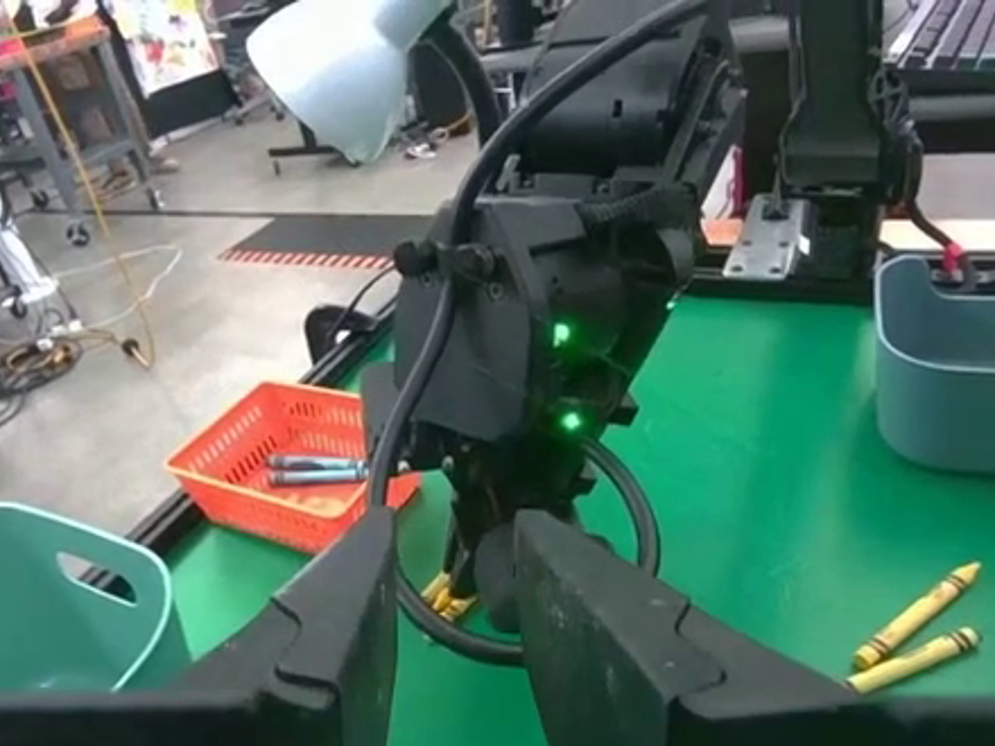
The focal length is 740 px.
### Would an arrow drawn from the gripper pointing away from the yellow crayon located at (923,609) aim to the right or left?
left

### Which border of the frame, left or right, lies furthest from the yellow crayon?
left

